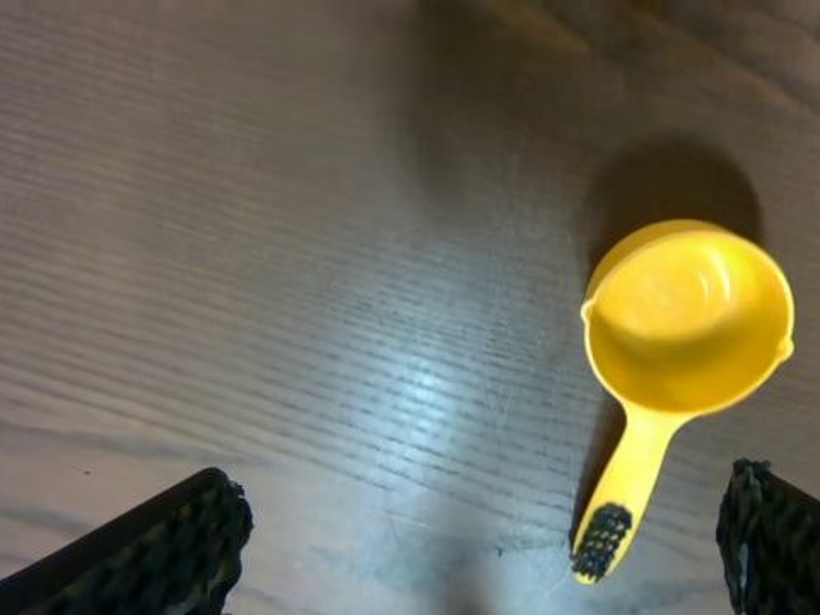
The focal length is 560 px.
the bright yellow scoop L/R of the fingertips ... right
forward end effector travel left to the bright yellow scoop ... 110 millimetres
